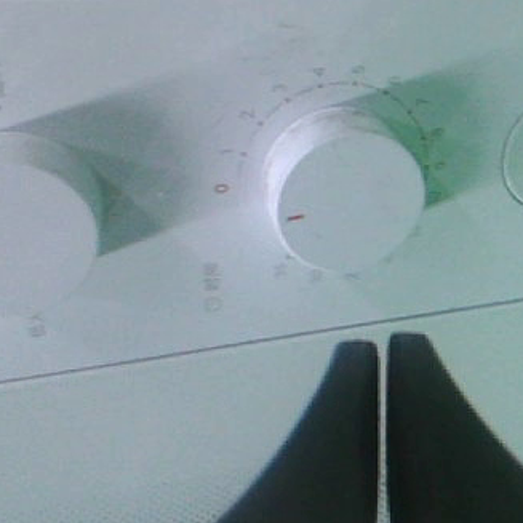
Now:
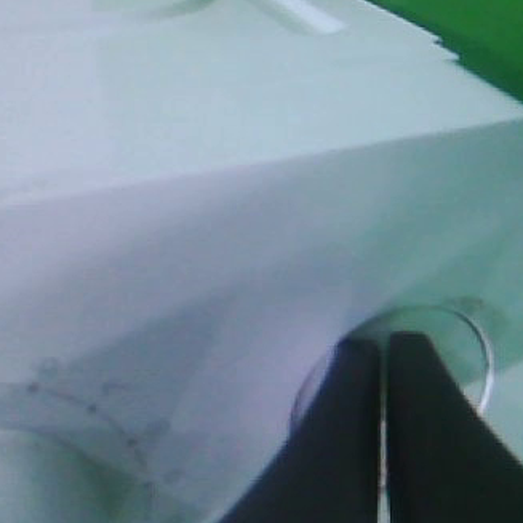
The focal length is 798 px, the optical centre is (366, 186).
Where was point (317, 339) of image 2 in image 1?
out of view
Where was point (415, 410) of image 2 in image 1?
on the gripper
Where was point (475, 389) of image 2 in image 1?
out of view
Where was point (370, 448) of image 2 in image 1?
on the gripper
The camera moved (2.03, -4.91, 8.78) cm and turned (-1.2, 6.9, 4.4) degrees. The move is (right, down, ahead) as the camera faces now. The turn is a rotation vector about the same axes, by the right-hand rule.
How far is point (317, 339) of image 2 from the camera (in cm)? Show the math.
In image 1: out of view, so can't triangulate
Depth by eye ≈ 11.0 cm
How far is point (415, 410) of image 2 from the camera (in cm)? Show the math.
In image 1: it moves with the camera, so can't triangulate
Depth by eye ≈ 9.4 cm
